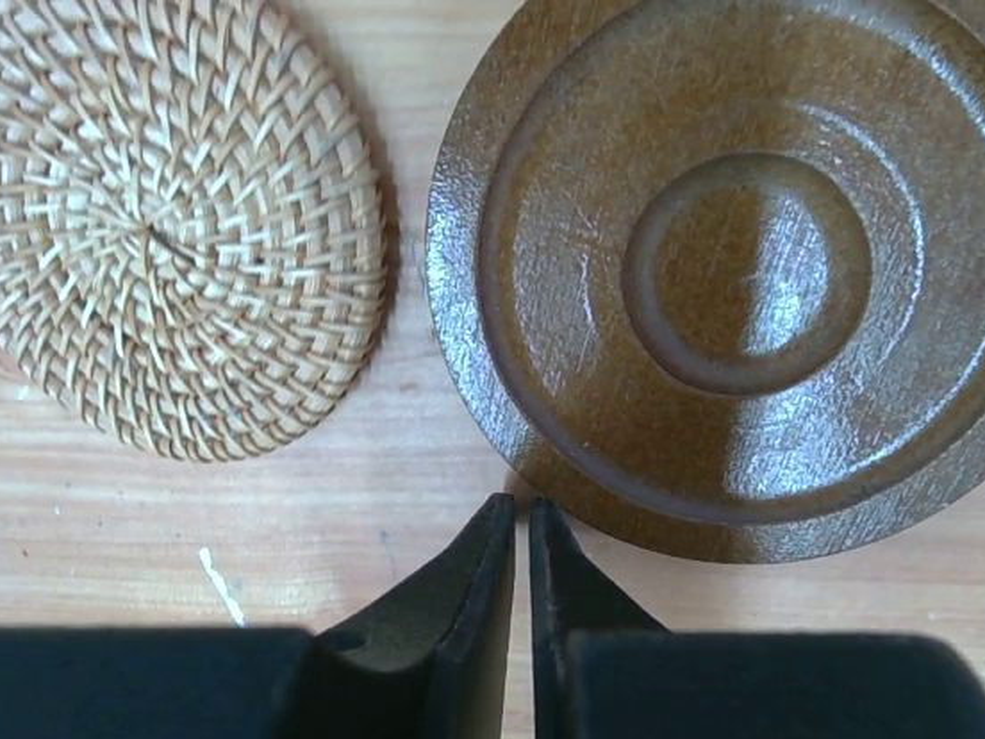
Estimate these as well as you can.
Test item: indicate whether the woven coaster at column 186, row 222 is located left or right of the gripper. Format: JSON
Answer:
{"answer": "left"}
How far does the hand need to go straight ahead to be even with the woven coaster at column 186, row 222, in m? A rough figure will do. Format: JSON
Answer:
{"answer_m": 0.04}
